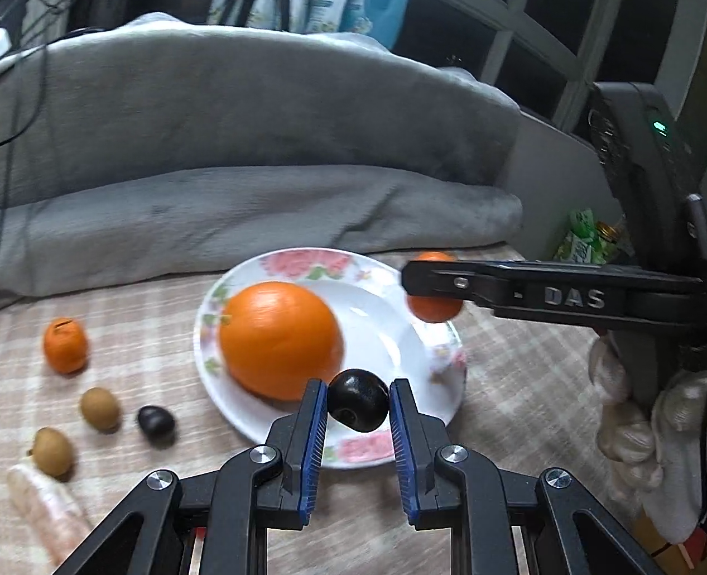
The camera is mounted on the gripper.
In camera coordinates, the small mandarin at [64, 346] has a depth of 15.8 cm.
In this image, the depth of point [357, 22] is roughly 51.4 cm.
Measured from the camera, the folded grey blanket at [231, 142] is 26.9 cm away.
The z-distance from the camera to the orange at [434, 307] is 17.8 cm.
The dark plum at [359, 397] lies at a distance from the small mandarin at [64, 346] of about 19.0 cm.
Seen from the camera, the floral plate at [420, 346] lies at a depth of 24.7 cm.
